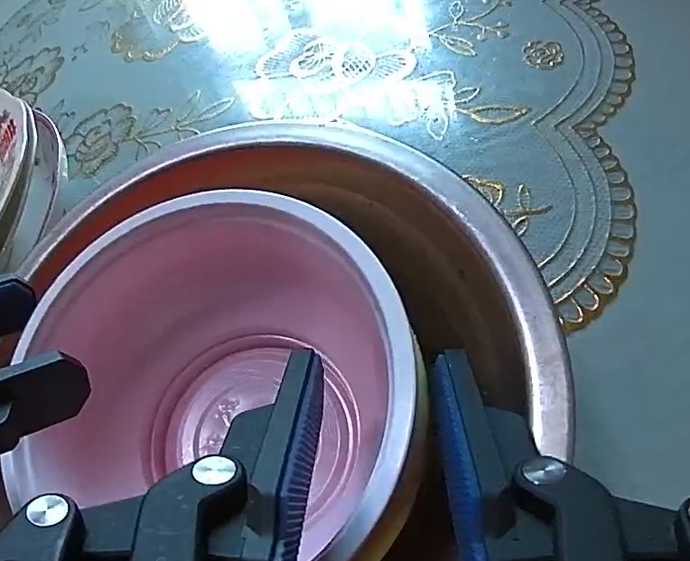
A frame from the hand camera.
Input: What depth would a depth sensor at the camera report for the steel basin at <533, 326>?
Output: Roughly 11.4 centimeters.
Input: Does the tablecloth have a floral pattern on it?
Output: Yes, it does.
Input: distance from camera to the point at <76, 291>?
Output: Roughly 15.2 centimeters.
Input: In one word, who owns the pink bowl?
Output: Unknown; the photo can't tell.
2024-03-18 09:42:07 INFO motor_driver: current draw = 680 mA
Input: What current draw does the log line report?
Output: The log line reports a current draw of 680 mA.
Input: Which is closest to the camera between the point at <41, 509> and the point at <600, 300>?
Output: The point at <41, 509>.
Input: How far does the point at <555, 73> lie from the point of view of this shot?
Output: Roughly 22.5 centimeters.
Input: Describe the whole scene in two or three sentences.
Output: A pink bowl sits inside a larger metal-rimmed basin on a table covered with a shiny, gold-patterned tablecloth. Black gripper fingers reach in from the bottom of the view, with one set of jaws on either side of the bowl's right rim. Part of some patterned dishes shows at the left edge, and bright light reflects off the cloth at the top.
